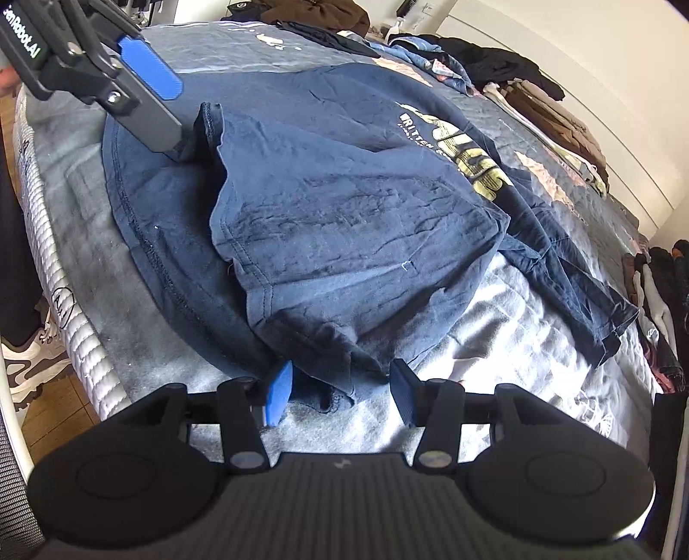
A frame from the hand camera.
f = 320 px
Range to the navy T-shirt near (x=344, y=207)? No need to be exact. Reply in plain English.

The distance between the lens and the navy T-shirt near (x=344, y=207) is 25 centimeters.

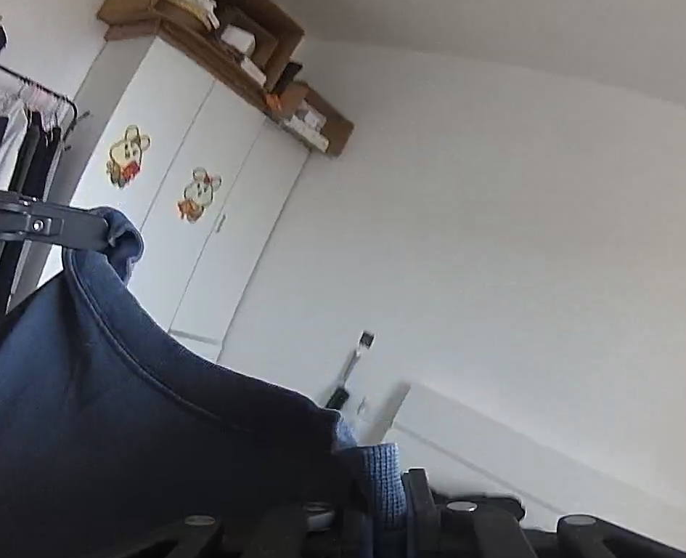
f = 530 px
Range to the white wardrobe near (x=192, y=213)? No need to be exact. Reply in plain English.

The distance between the lens and the white wardrobe near (x=192, y=213) is 250 centimeters.

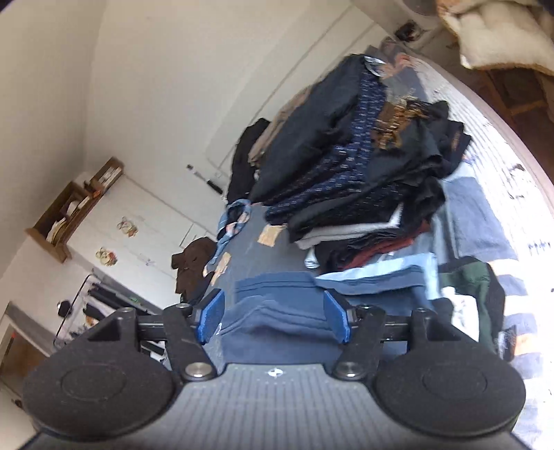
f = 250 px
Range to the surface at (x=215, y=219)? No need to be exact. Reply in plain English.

The distance between the lens and the surface at (x=215, y=219) is 294 centimeters.

